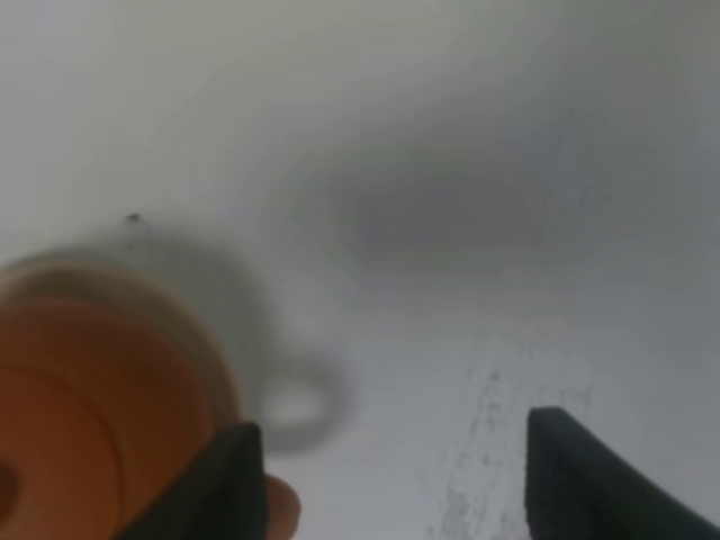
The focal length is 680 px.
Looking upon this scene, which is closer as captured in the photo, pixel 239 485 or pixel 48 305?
pixel 239 485

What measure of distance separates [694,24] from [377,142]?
0.127 m

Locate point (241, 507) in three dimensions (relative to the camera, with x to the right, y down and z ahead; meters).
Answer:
(-0.018, 0.035, 0.101)

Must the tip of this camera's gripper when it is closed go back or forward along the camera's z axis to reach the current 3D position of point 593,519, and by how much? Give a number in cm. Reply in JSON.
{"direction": "back", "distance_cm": 3.3}

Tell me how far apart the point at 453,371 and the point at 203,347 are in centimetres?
8.4

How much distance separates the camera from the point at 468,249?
0.238 metres

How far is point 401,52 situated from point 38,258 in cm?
13.8

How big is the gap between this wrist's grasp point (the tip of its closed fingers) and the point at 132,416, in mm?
74

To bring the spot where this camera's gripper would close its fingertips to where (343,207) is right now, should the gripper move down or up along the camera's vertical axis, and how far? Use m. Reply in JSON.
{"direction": "up", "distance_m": 0.052}

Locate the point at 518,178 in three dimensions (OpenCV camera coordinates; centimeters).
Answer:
(5.4, -3.3, 24.2)

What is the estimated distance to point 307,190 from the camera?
23.3cm

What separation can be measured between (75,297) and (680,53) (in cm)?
22.4

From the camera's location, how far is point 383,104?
0.237 metres

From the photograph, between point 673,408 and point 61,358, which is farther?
point 673,408

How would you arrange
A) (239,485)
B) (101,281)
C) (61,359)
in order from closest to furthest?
(239,485) → (61,359) → (101,281)

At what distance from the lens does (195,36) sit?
9.08 inches

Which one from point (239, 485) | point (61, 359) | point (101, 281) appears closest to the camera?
point (239, 485)

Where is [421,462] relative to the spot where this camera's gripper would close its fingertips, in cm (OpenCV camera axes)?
(1.7, 3.5, 11.2)

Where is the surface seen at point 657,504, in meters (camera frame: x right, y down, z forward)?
(0.036, 0.029, 0.085)

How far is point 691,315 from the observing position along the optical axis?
248mm

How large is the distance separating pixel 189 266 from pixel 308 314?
0.042 m

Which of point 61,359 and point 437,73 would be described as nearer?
point 61,359

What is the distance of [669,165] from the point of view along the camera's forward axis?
249 millimetres

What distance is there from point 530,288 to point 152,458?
0.452ft

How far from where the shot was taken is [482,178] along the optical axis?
24.0cm

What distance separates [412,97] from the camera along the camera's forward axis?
9.40 inches

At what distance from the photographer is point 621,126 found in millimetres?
248
